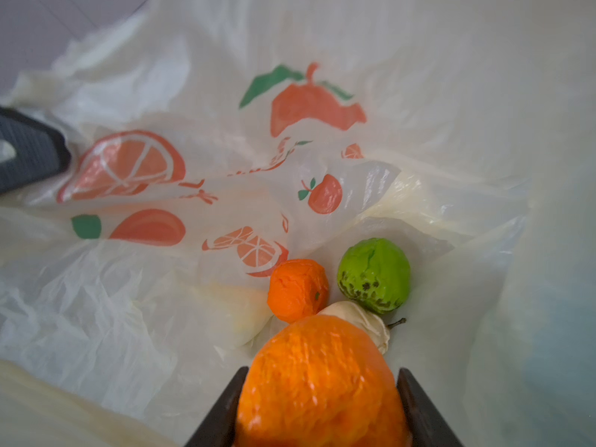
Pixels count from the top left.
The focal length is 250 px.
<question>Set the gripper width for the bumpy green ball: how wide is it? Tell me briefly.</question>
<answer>About 7 cm.</answer>
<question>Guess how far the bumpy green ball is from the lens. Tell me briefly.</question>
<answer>Somewhere near 23 cm.</answer>
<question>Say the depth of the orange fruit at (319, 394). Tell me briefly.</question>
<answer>Estimated at 8 cm.</answer>
